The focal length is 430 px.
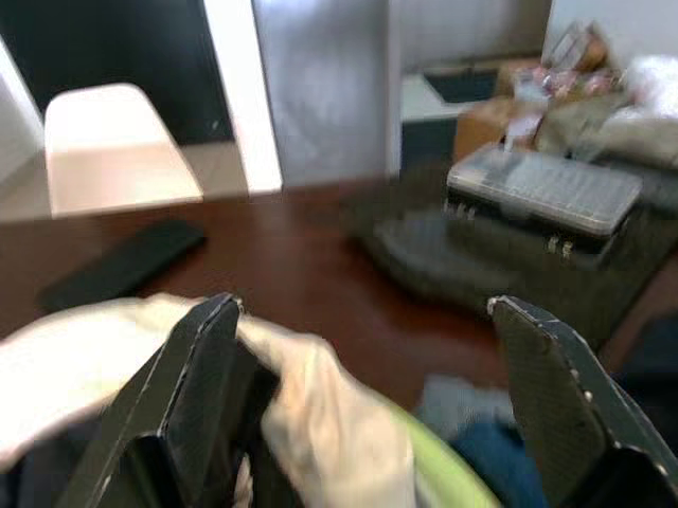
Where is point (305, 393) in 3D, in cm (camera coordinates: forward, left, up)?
(17.1, 1.4, -5.5)

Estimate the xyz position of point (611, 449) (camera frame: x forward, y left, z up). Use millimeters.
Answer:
(64, -41, -29)

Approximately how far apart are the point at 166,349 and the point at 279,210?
45.5cm

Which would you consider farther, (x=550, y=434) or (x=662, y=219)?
(x=662, y=219)

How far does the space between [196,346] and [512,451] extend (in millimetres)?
156

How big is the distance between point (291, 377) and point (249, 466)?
0.04 metres

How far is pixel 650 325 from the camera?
30.4 centimetres

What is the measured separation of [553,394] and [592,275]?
31.9cm

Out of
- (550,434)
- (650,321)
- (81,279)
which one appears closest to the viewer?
(550,434)

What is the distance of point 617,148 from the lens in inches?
19.57

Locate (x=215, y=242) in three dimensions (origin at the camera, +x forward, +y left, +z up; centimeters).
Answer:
(48.5, 14.2, 1.3)

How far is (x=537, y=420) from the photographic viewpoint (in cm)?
8.5

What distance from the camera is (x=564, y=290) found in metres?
0.34

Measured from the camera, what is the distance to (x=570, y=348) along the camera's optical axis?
0.08 m

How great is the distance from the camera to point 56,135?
0.91m

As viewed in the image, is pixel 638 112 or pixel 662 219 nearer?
pixel 662 219

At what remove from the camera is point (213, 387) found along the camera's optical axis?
3.38 inches

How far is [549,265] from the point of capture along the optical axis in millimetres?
367

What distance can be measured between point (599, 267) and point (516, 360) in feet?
1.03

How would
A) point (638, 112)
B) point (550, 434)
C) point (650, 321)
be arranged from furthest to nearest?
point (638, 112) > point (650, 321) > point (550, 434)

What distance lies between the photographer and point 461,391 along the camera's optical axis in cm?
23.4

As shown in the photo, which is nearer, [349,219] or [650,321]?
[650,321]

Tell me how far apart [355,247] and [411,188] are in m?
0.10
